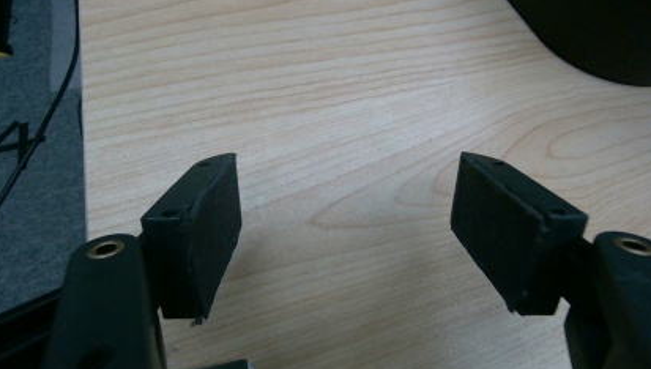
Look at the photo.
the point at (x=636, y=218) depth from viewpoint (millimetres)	124
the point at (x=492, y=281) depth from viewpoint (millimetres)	84
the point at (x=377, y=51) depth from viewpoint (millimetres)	155
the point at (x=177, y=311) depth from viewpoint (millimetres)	75
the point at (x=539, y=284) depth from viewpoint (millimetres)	71
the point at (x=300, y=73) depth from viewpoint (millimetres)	146
